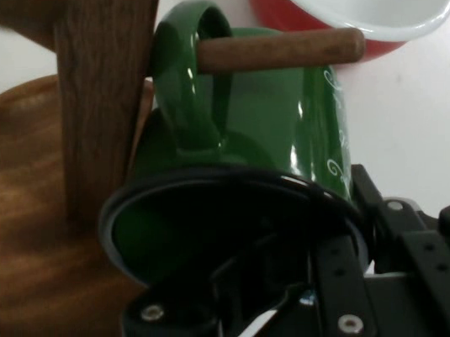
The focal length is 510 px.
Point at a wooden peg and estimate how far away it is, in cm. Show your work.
Pixel: (278, 50)
Endpoints: (197, 56), (365, 44)
Span in the image = √((365 − 197)² + (56 − 44)²) = 168 px
Physical span ≈ 4.9 cm
Distance from the camera = focal length × physical span / span in the image = 510 × 4.9 / 168 = 14.9 cm
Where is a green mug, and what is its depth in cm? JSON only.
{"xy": [265, 127], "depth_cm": 15.2}
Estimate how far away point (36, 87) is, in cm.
27.3
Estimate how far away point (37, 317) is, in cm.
22.3
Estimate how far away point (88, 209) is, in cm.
23.1
